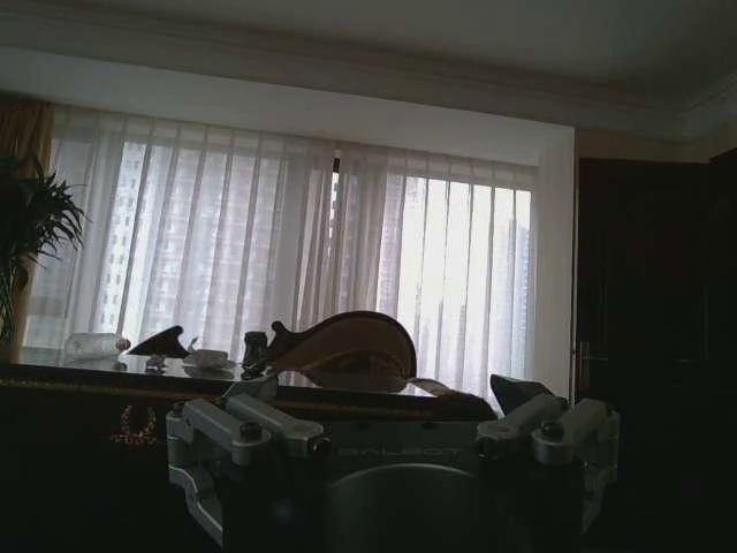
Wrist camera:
1. Figure out whether the spot at pixel (290, 128) or the spot at pixel (597, 52) is nearer the camera.
the spot at pixel (597, 52)
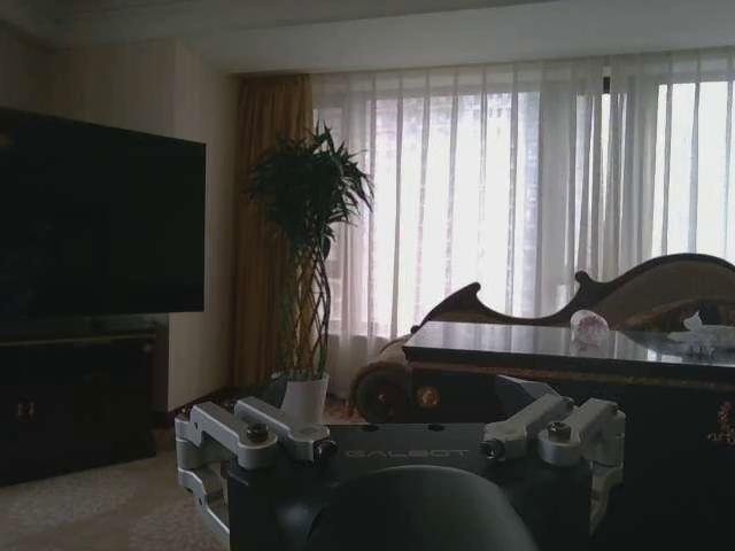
2. Figure out whether the spot at pixel (596, 394) or the spot at pixel (21, 142) is nearer the camera.
the spot at pixel (596, 394)
